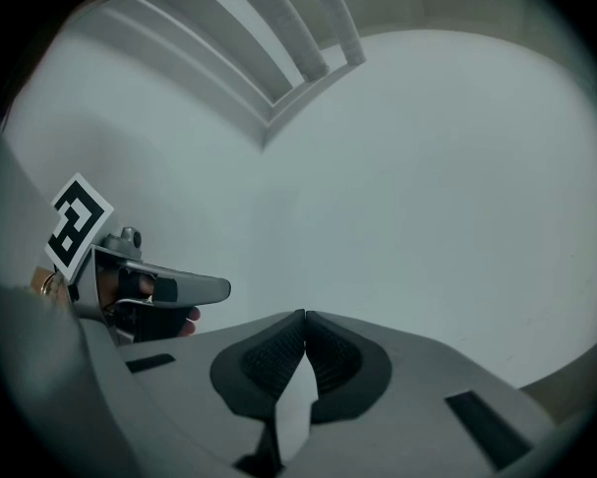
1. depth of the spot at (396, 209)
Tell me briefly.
It's roughly 31.6 cm from the lens.
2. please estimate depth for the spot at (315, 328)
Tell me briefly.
Approximately 9.1 cm.
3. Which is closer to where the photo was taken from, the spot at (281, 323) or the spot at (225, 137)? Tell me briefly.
The spot at (281, 323) is the nearer one.
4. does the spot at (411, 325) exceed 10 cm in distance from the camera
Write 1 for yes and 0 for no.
1
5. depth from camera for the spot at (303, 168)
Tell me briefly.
Approximately 48.4 cm.
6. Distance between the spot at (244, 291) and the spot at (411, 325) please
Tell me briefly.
Approximately 52.4 cm.
